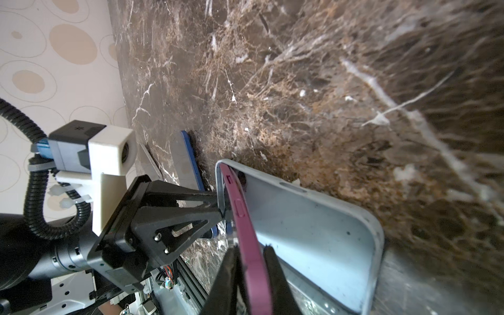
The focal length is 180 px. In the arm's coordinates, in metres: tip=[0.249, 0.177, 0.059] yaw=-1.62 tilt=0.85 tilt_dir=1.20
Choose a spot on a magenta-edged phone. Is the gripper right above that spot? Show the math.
Magenta-edged phone: pixel (252, 260)
Going straight down, the gripper lands at: (302, 217)
Offset right in the image: about 0.017 m (measured in the arm's xy plane; from this camera angle, the point appears left of the landing spot)
Offset up in the image: about 0.018 m (measured in the arm's xy plane; from this camera angle, the point appears below the landing spot)
Image right, in the arm's axes = (cos(yaw), sin(yaw)) = (cos(-1.62), sin(-1.62)) = (-0.049, -0.999)
Image up, in the arm's axes = (-sin(yaw), cos(yaw)) = (0.999, -0.049)
Move = offset right * image right + offset up * image up = 0.017 * (-0.049, -0.999) + 0.018 * (0.999, -0.049) = (0.017, -0.018) m
Target = tip + move = (0.249, 0.177) + (0.017, -0.018) = (0.266, 0.159) m
Length of the move = sqrt(0.017^2 + (-0.018)^2) = 0.025 m
Lined up (within 0.02 m)? 0.025 >= 0.02, so no
